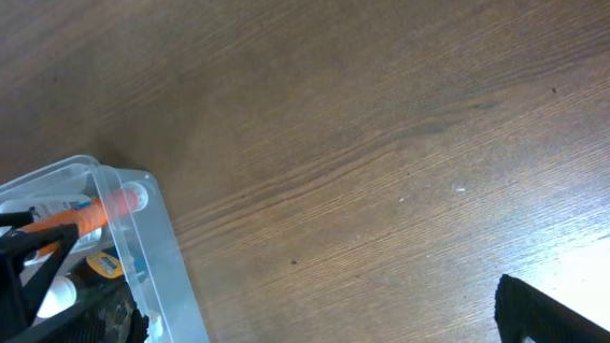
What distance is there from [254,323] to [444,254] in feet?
0.69

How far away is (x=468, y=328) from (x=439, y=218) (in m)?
0.11

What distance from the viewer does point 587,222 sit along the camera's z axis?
32.0 cm

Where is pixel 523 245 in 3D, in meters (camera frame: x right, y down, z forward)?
(0.207, 0.070, 0.329)

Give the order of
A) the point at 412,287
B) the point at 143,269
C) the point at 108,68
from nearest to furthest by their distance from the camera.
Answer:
the point at 143,269 → the point at 412,287 → the point at 108,68

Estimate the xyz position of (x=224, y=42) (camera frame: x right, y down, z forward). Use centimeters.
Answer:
(-8.8, -14.1, 38.0)

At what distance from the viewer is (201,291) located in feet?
1.26

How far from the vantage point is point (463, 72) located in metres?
0.34

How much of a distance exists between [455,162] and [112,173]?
1.062 ft

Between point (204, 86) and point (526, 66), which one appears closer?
point (526, 66)

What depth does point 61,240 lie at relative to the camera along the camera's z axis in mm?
264

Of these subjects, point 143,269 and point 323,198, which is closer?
point 143,269

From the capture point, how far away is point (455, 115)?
340 millimetres

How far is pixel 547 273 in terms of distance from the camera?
1.070 ft

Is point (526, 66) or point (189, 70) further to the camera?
point (189, 70)

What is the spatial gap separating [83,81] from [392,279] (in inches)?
16.42

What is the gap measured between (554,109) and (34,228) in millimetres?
459

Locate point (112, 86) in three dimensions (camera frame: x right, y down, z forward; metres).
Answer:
(-0.225, -0.099, 0.404)

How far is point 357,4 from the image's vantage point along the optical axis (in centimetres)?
35.6

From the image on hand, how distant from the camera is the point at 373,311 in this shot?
353 mm

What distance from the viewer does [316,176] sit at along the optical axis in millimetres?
363

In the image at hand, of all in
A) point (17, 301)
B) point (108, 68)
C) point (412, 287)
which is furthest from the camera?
point (108, 68)

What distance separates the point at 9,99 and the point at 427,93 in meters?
0.50
